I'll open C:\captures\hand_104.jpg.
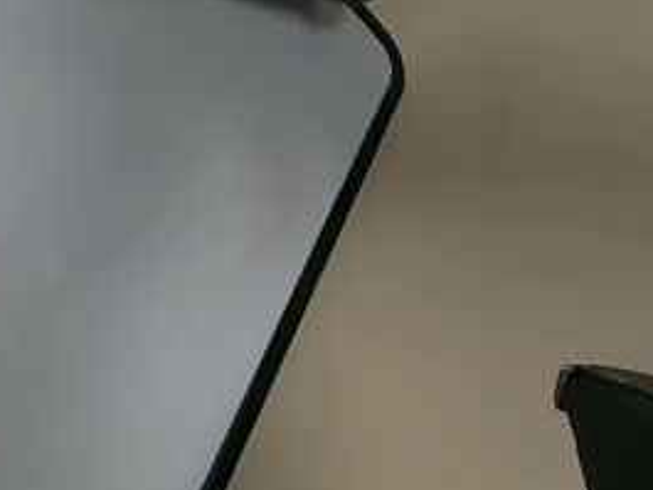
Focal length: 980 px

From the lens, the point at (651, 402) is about 9.2 cm away.
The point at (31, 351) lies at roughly 16.1 cm from the camera.
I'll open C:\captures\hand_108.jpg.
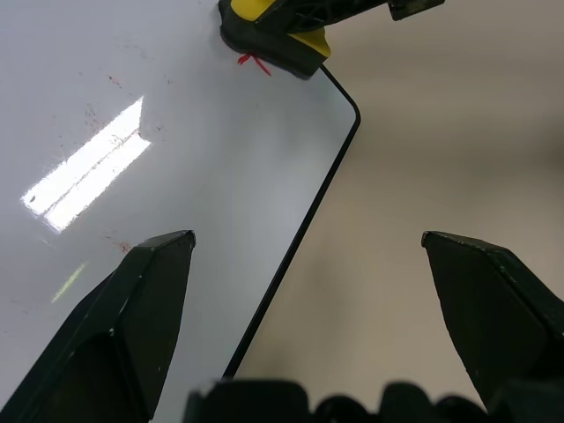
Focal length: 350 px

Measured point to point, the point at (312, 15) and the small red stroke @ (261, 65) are 4.3 cm apart.
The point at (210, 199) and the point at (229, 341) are 6.4 cm apart.
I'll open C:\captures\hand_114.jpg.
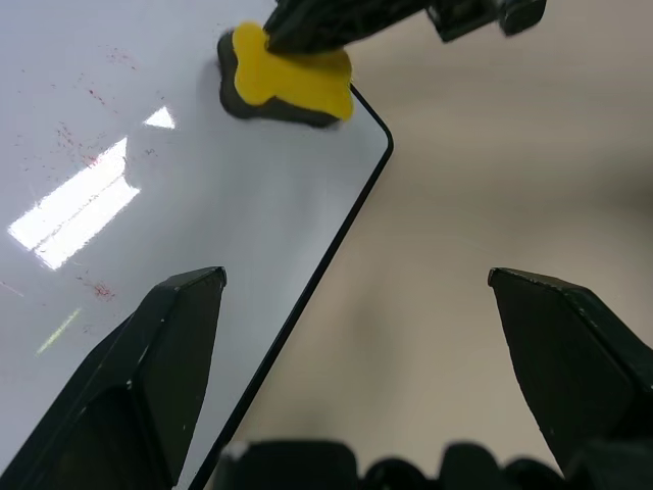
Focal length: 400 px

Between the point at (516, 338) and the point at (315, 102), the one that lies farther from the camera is the point at (315, 102).
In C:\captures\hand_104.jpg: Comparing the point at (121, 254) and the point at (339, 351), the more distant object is the point at (339, 351).
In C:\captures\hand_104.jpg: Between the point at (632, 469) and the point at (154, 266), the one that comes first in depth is the point at (632, 469).
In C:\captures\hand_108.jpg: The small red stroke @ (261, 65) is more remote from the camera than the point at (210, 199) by 4.0 cm.
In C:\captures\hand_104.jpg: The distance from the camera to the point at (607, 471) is 10.0 cm.
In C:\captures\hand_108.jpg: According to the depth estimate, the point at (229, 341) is 15.0 cm from the camera.
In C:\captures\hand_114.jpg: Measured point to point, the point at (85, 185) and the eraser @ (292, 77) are 9.4 cm apart.
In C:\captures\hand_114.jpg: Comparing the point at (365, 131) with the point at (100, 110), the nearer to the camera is the point at (100, 110).
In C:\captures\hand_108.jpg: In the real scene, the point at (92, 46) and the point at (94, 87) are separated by 2.0 cm, point to point.
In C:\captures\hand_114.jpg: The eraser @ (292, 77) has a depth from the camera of 17.5 cm.
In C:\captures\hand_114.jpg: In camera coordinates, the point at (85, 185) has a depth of 14.4 cm.
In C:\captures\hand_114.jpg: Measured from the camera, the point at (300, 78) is 17.8 cm away.
